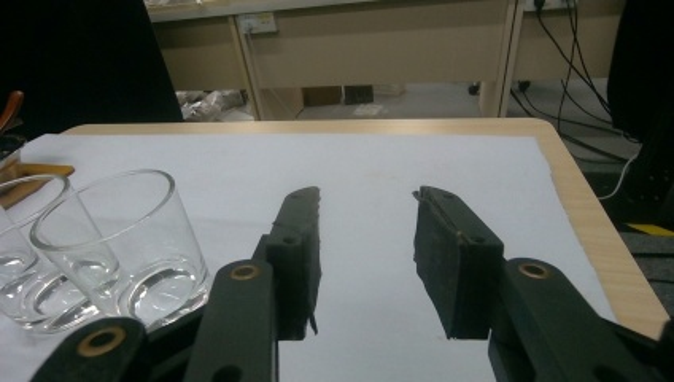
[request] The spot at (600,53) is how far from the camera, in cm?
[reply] 132 cm or so.
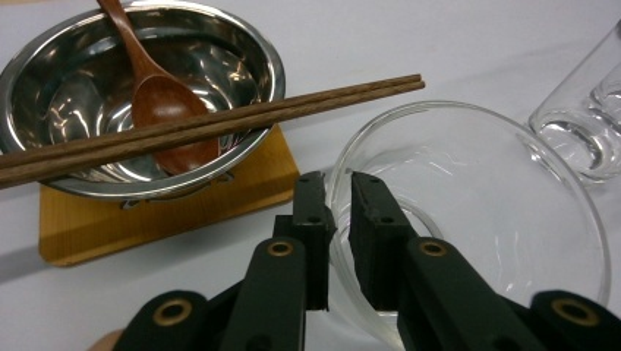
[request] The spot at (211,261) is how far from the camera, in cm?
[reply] 17 cm or so.
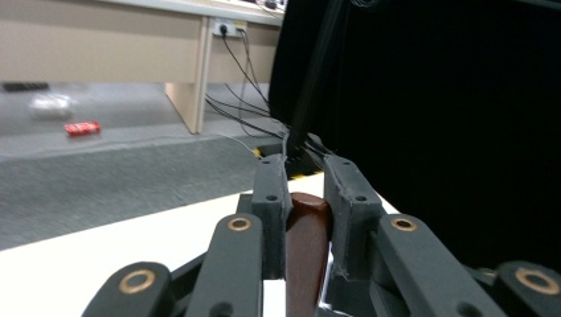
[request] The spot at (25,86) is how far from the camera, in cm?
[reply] 167 cm or so.
